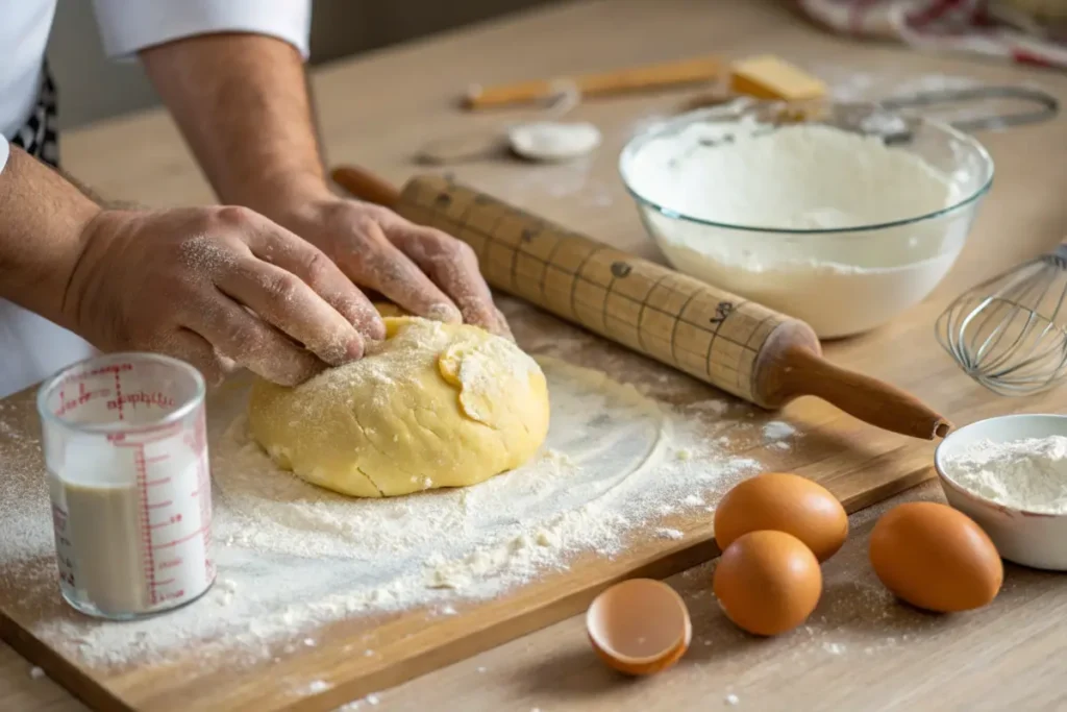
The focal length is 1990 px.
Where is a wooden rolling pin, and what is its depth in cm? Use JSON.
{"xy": [649, 304], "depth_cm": 104.1}
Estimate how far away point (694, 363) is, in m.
1.018
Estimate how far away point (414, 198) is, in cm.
119.0
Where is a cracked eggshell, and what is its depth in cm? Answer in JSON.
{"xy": [639, 627], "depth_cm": 82.2}
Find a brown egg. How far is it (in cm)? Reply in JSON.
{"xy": [936, 558], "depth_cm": 82.6}
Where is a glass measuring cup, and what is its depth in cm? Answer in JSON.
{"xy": [129, 484], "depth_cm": 80.5}
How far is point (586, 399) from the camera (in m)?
1.024
